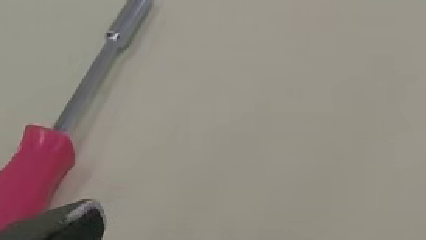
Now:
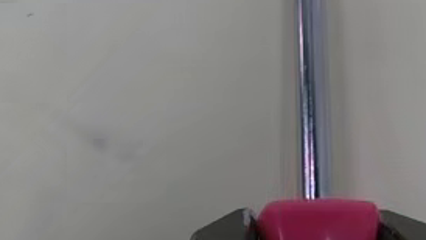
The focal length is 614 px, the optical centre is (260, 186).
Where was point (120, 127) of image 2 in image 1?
out of view
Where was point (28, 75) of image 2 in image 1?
out of view
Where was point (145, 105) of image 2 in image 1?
out of view
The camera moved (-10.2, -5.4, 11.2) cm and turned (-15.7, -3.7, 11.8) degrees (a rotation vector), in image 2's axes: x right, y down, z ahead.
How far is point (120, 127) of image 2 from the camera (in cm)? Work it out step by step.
Match in image 1: out of view, so can't triangulate
Depth by eye ≈ 10.6 cm
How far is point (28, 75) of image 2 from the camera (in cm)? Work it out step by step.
Match in image 1: out of view, so can't triangulate
Depth by eye ≈ 10.9 cm
